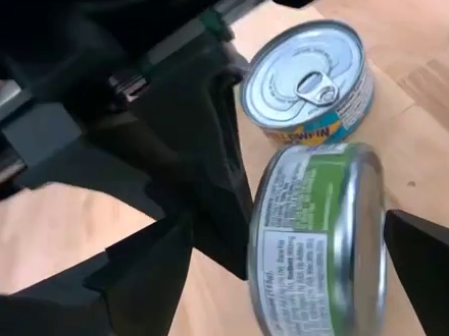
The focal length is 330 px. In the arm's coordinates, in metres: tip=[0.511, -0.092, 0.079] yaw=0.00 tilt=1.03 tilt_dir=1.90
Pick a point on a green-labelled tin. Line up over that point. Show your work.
Green-labelled tin: at (315, 239)
Where the gripper would land: (292, 229)
Error right in the picture ≈ 0.009 m
Error up in the picture ≈ -0.007 m
Picture right, in the arm's axes = (cos(yaw), sin(yaw)) = (cos(0.00), sin(0.00)) = (1.000, 0.000)
Picture up, in the arm's axes = (-sin(yaw), cos(yaw)) = (0.000, 1.000)
Move = error right · picture right + error up · picture up = 0.009 · (1.000, 0.000) + (-0.007) · (0.000, 1.000) = (0.009, -0.007) m
Goal = tip + move = (0.511, -0.092) + (0.009, -0.007) = (0.520, -0.099) m
Distance to move = √(0.009² + (-0.007)²) = 0.011 m
Lined up to begin with (within 0.02 m)? 0.011 < 0.02, so yes
